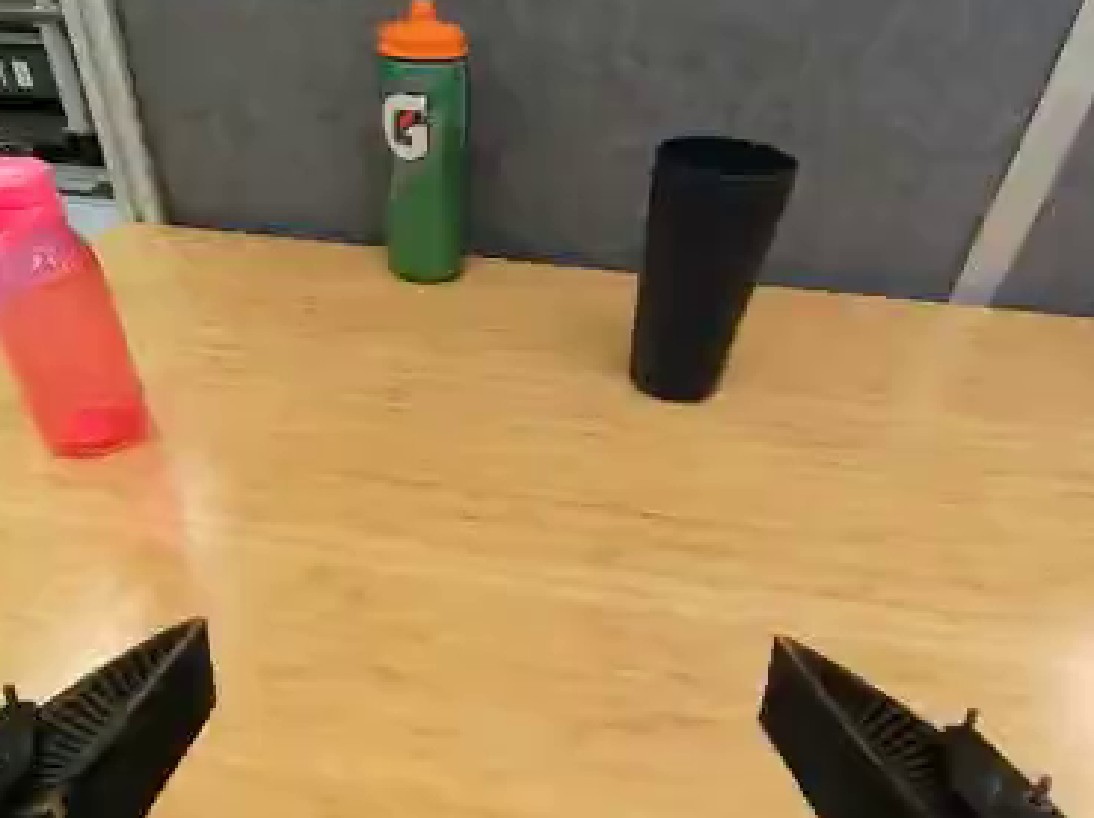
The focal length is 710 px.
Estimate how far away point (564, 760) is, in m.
0.315
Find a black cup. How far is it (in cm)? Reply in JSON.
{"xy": [710, 271], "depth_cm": 46.0}
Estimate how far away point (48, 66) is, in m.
2.574
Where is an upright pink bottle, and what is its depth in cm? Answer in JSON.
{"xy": [57, 339], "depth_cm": 40.3}
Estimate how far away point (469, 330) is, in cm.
60.8
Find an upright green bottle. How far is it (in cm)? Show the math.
Location: (431, 167)
Edges: (386, 140), (469, 140)
Span in the image = 469 - 386 = 83 px
True span ≈ 7.0 cm
Distance from the camera = focal length × true span / span in the image = 710 × 7.0 / 83 = 59.9 cm
